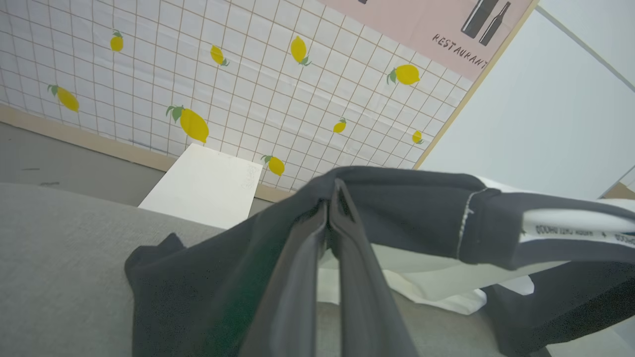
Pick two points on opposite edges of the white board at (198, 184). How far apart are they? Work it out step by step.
True span ≈ 22.6 cm
Edges: (164, 174), (252, 201)
Span in pixels = √((252 − 164)² + (201 − 174)²) = 92 px
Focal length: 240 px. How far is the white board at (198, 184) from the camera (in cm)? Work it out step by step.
Distance = focal length × true span / span in pixels = 240 × 22.6 / 92 = 59.0 cm
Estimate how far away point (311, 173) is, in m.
0.792
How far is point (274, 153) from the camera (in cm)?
74.5
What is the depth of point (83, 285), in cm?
17.9
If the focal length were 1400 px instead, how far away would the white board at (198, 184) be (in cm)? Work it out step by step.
Distance = focal length × true span / span in pixels = 1400 × 22.6 / 92 = 343.9 cm
